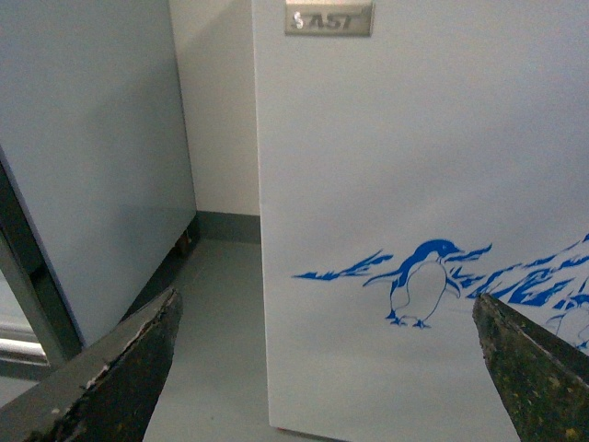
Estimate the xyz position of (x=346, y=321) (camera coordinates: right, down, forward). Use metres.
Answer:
(0.063, 0.116, 0.447)

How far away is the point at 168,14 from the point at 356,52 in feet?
2.46

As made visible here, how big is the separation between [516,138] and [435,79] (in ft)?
0.29

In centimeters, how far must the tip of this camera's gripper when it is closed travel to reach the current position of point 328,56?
25.4

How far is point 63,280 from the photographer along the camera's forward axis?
605mm

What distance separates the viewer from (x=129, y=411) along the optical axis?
0.247ft

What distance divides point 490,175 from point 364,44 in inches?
6.33

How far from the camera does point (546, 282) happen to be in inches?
14.69

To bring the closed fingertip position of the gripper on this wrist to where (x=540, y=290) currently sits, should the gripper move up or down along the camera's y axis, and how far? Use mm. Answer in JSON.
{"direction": "down", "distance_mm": 46}

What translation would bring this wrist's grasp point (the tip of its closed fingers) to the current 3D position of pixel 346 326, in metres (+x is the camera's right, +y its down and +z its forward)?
(0.055, 0.101, 0.349)

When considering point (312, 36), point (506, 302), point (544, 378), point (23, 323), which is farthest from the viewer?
point (23, 323)

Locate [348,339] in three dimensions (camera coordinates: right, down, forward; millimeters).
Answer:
(68, 142, 461)

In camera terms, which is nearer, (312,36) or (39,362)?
(312,36)

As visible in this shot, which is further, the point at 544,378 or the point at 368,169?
the point at 368,169

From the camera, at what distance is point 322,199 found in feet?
1.22

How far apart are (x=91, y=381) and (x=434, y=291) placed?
39.4 centimetres

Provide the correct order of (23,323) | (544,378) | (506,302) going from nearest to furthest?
(544,378) < (506,302) < (23,323)

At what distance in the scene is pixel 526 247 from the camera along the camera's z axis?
357mm

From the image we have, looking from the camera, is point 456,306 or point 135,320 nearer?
point 135,320

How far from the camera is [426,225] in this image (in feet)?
1.20

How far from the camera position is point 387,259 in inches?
15.54

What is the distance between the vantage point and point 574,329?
39.5cm

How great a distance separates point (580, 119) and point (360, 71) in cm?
18.0

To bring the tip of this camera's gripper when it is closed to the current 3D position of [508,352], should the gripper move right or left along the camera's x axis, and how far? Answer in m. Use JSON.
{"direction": "right", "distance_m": 0.042}

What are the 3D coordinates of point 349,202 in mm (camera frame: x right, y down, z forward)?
(55, -24, 369)

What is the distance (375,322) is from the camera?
44.0 cm

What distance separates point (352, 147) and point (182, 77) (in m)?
0.77
